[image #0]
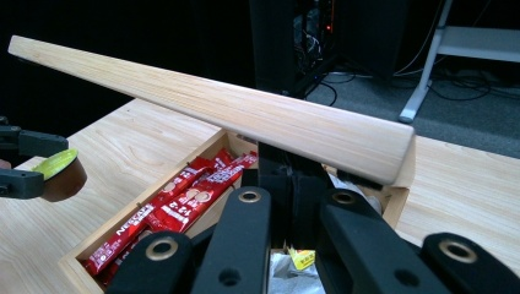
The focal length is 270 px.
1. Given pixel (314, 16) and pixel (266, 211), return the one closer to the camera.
pixel (266, 211)
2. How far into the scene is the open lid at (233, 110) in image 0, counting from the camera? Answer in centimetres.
8.3
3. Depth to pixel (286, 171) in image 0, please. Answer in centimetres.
8.2
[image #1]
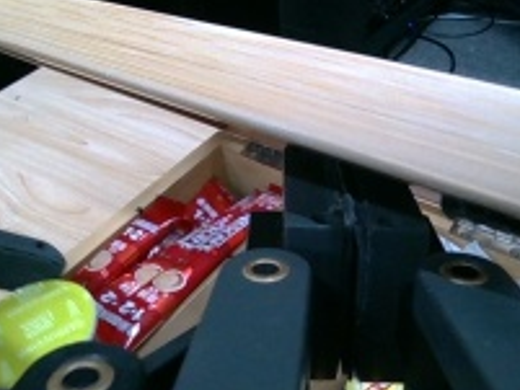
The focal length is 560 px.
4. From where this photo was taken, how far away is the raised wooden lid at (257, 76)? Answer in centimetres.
8.1
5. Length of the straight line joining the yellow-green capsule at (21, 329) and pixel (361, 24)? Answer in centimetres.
150.2
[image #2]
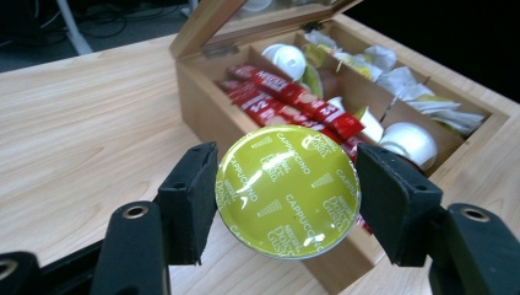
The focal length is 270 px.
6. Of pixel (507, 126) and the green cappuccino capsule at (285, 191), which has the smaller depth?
green cappuccino capsule at (285, 191)
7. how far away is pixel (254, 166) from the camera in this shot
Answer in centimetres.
8.9
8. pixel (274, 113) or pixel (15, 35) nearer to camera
pixel (274, 113)
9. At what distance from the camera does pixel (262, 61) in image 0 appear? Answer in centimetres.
161.7
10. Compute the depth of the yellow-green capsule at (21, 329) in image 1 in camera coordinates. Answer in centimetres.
20.0
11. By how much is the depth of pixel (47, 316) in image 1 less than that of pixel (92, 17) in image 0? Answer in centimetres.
74.1
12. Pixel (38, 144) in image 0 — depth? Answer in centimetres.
25.6
